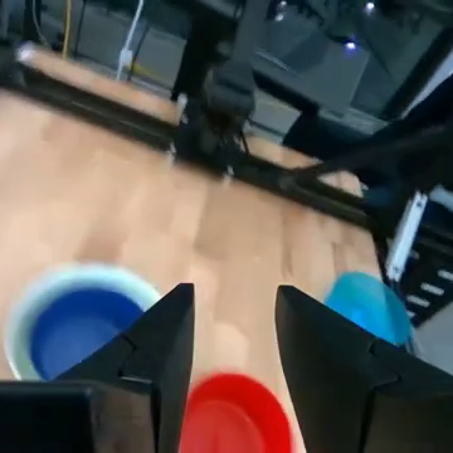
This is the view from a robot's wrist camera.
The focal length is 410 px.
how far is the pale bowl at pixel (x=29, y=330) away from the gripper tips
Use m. It's 0.330 m.
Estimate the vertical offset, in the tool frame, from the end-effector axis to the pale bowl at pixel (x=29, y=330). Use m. Shift 0.164 m down.
